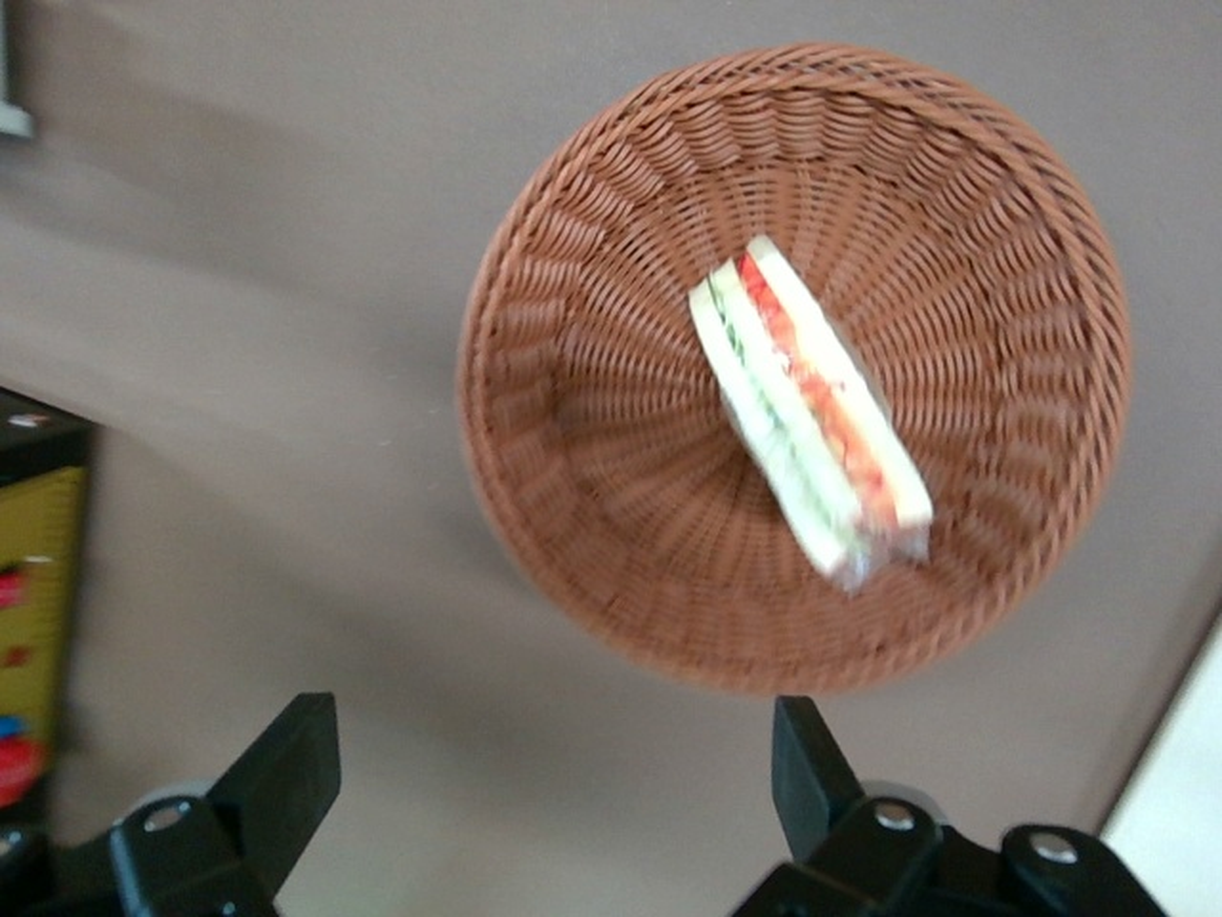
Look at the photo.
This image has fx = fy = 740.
- Tell me the width of the sandwich in the real world.
- 5cm.
- Which is farther from the spot the photo was taken from, the sandwich or the reddish-brown wicker basket?
- The reddish-brown wicker basket.
